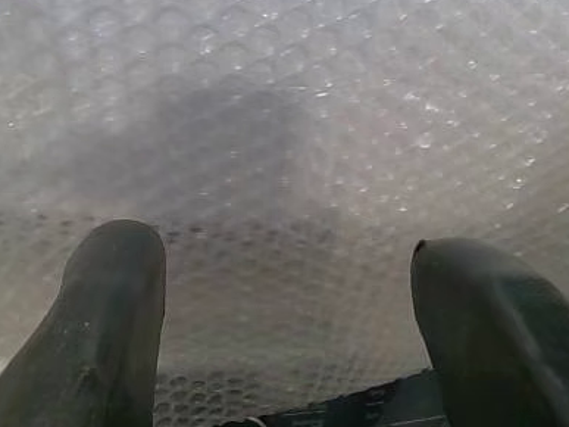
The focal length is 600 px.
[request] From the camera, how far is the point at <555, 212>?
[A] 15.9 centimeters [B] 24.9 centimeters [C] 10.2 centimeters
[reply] B
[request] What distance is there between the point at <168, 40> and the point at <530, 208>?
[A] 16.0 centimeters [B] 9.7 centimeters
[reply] A
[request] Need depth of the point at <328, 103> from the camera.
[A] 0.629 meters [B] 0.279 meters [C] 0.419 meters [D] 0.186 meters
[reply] D
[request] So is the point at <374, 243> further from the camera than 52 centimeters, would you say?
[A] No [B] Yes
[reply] A
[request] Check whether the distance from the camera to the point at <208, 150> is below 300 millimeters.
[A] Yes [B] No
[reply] A
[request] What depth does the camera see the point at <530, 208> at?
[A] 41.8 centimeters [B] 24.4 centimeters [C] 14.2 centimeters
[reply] B
